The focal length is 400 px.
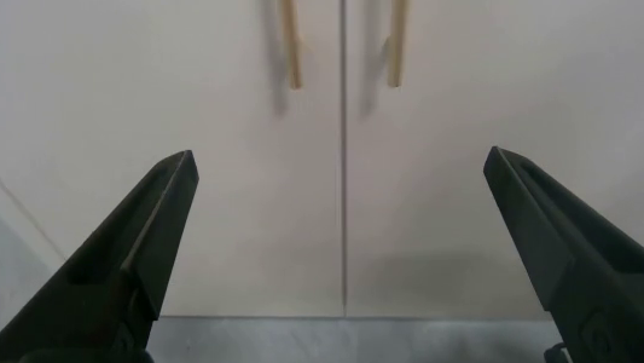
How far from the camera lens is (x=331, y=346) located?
77.1cm

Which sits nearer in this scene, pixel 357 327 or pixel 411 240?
pixel 411 240

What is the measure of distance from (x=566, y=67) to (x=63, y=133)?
462 mm

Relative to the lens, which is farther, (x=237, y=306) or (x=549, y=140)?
(x=237, y=306)

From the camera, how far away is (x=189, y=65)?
1.070 ft

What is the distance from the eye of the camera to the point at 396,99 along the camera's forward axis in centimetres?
34.8

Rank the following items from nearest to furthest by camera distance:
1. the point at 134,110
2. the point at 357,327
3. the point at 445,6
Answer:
the point at 445,6 < the point at 134,110 < the point at 357,327

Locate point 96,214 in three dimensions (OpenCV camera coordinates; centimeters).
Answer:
(-28.0, 4.1, 47.9)

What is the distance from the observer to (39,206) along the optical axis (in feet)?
1.539

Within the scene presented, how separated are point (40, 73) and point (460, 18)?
0.350 metres

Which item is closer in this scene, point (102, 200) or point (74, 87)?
point (74, 87)

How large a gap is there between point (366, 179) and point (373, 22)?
0.570ft

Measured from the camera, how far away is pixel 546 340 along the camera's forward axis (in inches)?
29.45

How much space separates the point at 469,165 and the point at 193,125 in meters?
0.277

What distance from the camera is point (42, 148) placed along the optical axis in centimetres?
39.8

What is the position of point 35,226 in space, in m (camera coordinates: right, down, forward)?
(-0.372, 0.059, 0.499)

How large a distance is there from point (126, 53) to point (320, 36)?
160 mm

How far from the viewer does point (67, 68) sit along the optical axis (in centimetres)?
32.9

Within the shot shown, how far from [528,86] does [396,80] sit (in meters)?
0.118

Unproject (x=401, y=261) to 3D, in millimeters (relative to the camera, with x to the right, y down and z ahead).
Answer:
(109, 110, 545)

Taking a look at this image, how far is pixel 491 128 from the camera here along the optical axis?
0.371 m

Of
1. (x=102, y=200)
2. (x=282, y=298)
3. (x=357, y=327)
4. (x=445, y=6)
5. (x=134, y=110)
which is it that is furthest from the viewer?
(x=357, y=327)

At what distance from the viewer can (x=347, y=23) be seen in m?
0.297
